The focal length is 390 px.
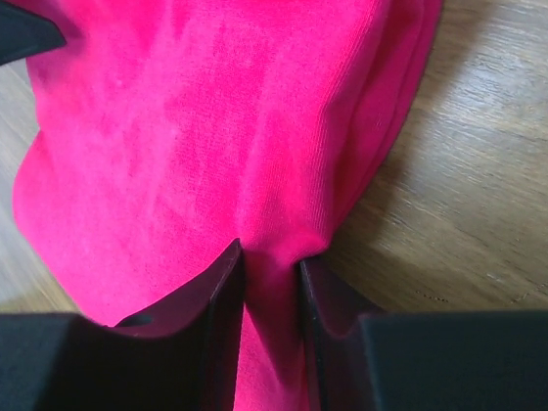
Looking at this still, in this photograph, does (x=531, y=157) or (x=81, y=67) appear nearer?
(x=531, y=157)

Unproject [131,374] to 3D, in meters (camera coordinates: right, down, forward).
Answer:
(-0.018, 0.021, 0.050)

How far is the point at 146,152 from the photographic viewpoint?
0.587ft

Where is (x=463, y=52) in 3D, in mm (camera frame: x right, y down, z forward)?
(52, -42, 102)

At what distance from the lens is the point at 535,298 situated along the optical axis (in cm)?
10.1

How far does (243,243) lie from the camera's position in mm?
132

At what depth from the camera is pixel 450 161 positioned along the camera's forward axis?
0.359 ft

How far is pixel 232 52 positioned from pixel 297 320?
97 millimetres

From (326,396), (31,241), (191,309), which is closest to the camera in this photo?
(326,396)

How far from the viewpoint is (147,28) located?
16.8cm

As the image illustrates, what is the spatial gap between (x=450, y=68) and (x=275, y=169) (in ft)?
0.19

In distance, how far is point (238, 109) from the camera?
14.1 cm

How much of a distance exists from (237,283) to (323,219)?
0.106 ft

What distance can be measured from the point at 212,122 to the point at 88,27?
9.9 cm

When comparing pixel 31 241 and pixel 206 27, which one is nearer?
pixel 206 27

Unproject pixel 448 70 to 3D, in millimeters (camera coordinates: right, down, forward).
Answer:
(49, -38, 105)

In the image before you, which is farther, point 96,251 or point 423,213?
point 96,251

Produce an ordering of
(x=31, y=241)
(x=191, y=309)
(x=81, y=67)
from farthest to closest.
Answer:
(x=31, y=241) > (x=81, y=67) > (x=191, y=309)

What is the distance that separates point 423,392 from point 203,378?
5.4cm

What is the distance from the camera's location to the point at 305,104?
109 mm

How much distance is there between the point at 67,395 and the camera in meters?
0.04

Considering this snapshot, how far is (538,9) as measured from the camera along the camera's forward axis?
0.09 m

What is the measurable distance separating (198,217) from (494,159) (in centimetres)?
10.9
